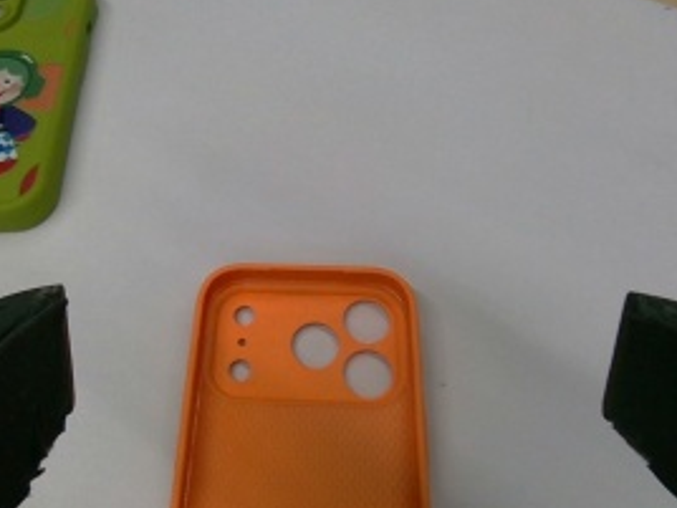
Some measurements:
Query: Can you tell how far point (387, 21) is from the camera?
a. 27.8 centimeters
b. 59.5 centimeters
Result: a
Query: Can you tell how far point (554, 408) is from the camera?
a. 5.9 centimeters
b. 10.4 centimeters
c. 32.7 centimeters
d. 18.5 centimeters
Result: d
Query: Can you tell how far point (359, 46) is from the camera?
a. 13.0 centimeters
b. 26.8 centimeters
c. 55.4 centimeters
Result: b
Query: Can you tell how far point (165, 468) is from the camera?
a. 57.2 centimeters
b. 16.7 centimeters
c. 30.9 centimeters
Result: b
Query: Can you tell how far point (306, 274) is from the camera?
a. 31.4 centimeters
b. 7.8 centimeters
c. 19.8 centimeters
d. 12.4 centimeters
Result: c
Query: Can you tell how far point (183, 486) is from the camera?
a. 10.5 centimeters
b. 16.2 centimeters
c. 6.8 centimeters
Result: b
